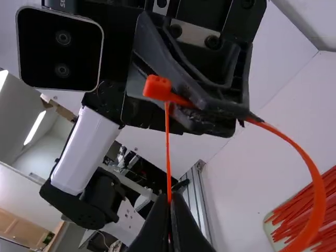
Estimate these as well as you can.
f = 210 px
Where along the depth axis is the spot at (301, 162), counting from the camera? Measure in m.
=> Its depth is about 0.544 m.
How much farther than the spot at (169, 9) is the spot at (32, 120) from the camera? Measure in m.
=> Around 3.842 m, I think.
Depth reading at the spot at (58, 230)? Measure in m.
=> 2.636 m from the camera.
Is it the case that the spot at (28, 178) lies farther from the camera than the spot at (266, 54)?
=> Yes.
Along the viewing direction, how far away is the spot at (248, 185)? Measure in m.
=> The spot at (248, 185) sits about 0.650 m away.
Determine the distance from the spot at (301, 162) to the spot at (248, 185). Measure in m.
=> Looks like 0.171 m.
